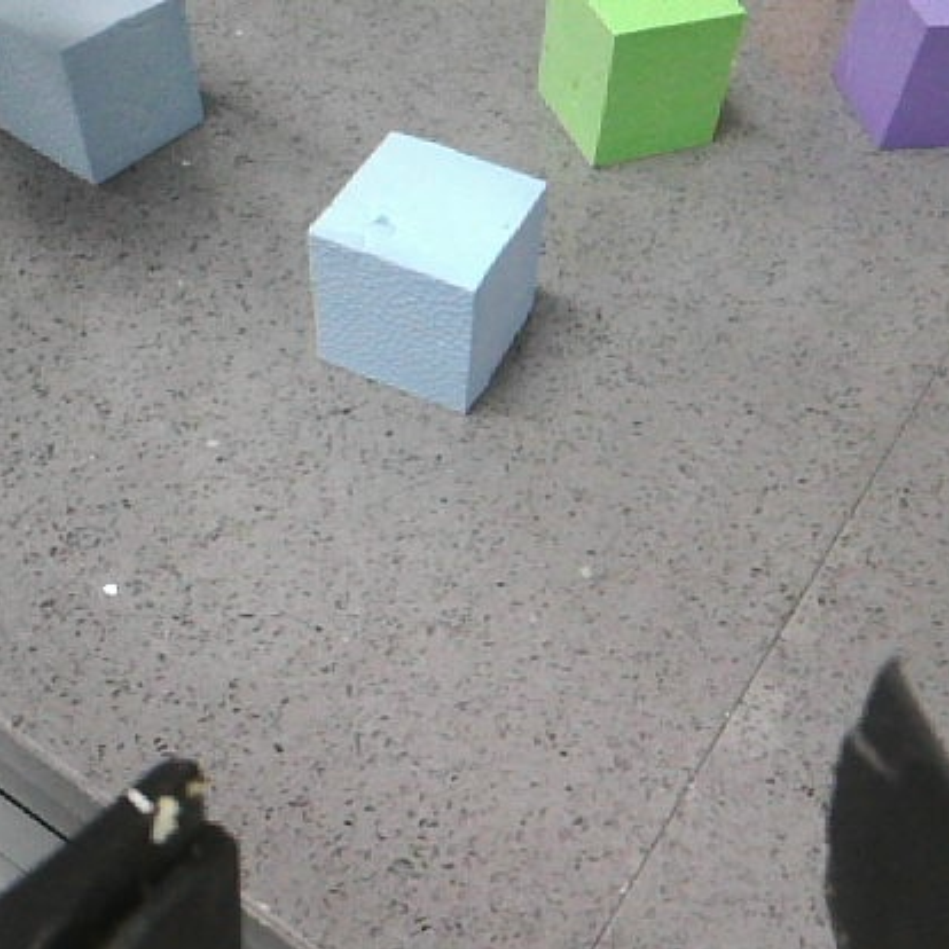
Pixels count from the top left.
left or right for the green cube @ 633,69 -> I'd say right.
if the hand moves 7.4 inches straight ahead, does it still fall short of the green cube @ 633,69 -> yep
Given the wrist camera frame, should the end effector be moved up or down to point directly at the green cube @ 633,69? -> Move up in the image.
